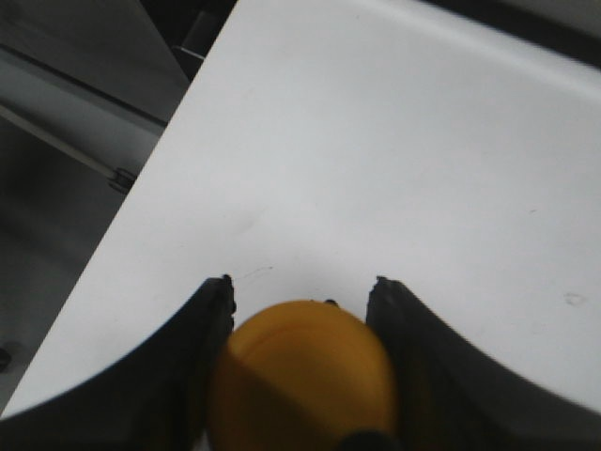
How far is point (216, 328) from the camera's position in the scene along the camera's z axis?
10.5 centimetres

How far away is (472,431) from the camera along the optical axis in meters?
0.069

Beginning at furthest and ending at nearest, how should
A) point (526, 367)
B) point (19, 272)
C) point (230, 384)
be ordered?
point (19, 272)
point (526, 367)
point (230, 384)

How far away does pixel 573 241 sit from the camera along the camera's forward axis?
23.1 cm

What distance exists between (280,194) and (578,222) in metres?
0.152

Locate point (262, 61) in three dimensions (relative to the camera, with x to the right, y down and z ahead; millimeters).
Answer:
(-22, -83, 266)

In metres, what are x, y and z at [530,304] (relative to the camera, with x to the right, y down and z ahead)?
(0.112, 0.049, 0.227)

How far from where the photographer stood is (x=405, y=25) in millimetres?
265

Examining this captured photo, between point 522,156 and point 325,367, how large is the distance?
0.636 feet

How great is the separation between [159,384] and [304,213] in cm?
17.6

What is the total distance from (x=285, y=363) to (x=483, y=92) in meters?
0.210

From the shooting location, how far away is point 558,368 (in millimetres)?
220

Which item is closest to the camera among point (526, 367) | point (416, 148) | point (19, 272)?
point (526, 367)

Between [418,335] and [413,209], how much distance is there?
0.156 meters

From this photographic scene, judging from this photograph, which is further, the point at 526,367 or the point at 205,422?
the point at 526,367

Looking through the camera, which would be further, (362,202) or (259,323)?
(362,202)

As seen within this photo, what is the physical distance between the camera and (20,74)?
3.649 feet

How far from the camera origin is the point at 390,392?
9.6 cm

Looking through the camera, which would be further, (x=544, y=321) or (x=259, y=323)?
(x=544, y=321)

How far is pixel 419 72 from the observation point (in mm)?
258

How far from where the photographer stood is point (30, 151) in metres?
1.070

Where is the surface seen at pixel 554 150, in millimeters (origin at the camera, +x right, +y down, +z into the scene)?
(132, -28, 242)

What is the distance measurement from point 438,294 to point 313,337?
0.150 meters
